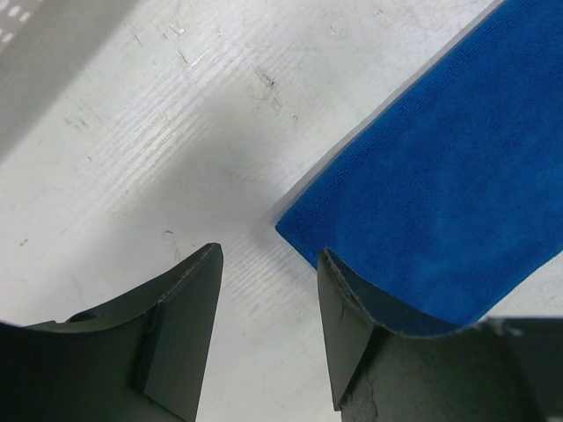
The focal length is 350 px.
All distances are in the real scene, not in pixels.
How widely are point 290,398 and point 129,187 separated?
171 millimetres

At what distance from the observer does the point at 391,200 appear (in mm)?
199

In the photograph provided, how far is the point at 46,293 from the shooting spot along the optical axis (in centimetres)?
18.9

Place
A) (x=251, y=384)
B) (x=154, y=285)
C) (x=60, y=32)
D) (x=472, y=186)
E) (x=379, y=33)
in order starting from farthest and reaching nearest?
(x=251, y=384)
(x=472, y=186)
(x=379, y=33)
(x=60, y=32)
(x=154, y=285)

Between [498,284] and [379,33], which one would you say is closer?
[379,33]

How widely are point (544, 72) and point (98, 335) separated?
0.808ft

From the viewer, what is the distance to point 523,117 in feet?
0.647

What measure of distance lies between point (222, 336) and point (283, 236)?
0.243 feet

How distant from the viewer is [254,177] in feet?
0.621

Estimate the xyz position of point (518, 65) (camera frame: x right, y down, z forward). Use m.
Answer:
(0.132, -0.083, 0.190)

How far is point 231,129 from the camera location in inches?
7.12

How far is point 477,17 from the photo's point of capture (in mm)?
184

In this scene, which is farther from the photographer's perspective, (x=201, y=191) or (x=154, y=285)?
(x=201, y=191)

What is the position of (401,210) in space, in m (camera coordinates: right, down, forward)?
(0.071, -0.003, 0.201)

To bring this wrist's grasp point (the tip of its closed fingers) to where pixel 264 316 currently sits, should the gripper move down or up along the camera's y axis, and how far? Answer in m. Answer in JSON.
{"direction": "down", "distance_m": 0.045}

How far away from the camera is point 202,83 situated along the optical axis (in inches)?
6.81

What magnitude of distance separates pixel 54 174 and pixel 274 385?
18.1 cm

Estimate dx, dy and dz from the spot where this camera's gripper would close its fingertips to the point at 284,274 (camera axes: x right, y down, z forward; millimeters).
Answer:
(8, 19, 58)

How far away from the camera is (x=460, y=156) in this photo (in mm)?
197

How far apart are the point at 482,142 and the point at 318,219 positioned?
0.344 ft

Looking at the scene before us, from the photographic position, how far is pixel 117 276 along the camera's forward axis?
0.630ft

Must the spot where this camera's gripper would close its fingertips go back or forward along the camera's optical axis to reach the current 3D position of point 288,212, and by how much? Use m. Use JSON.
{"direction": "forward", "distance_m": 0.046}

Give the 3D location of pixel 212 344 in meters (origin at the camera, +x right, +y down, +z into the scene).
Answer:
(-0.041, 0.080, 0.212)

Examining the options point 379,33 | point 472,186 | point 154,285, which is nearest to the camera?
point 154,285

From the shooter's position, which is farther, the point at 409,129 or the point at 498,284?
the point at 498,284

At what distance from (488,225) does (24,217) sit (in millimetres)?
263

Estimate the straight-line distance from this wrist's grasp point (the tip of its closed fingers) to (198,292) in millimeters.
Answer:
43
